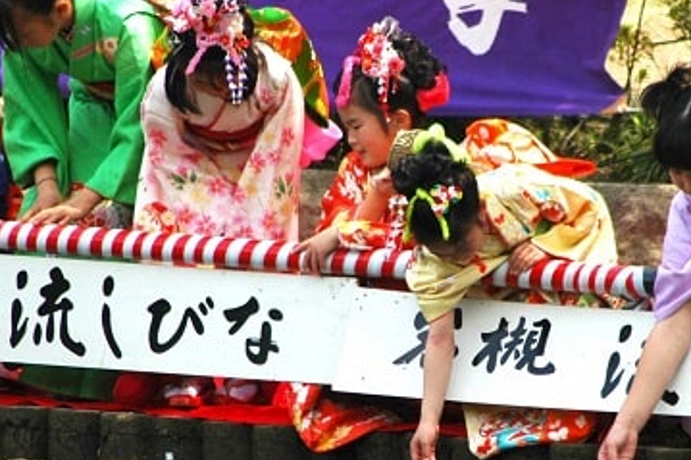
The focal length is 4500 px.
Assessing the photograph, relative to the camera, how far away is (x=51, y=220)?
1632cm

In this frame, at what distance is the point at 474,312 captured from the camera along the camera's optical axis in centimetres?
1477

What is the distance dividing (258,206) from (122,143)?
0.62 metres

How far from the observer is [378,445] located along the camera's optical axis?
15.2 metres

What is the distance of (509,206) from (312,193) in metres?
5.58

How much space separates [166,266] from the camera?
15686 mm

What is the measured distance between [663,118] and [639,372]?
0.79m

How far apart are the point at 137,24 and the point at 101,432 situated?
163cm

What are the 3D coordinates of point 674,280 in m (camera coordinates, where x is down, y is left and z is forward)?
(0.16, -1.02, 13.93)

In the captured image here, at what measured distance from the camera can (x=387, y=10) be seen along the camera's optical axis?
19675 mm

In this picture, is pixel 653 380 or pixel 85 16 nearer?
pixel 653 380

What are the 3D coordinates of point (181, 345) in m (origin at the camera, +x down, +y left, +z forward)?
(0.40, 0.57, 15.65)

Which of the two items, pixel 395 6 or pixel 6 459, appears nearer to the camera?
pixel 6 459

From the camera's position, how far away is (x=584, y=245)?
1488 centimetres

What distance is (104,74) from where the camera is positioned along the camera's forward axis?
1663cm

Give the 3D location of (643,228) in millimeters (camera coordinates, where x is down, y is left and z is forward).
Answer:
(-8, -1250, 18823)

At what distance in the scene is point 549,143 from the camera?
2297cm

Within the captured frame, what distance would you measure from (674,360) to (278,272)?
6.66ft

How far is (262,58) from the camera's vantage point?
15.8m

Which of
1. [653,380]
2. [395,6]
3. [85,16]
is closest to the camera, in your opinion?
[653,380]

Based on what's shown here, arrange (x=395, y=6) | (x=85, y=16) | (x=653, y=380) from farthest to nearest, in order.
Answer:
(x=395, y=6) → (x=85, y=16) → (x=653, y=380)

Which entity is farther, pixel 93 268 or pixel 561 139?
pixel 561 139

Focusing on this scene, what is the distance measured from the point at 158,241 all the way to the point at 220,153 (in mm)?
680
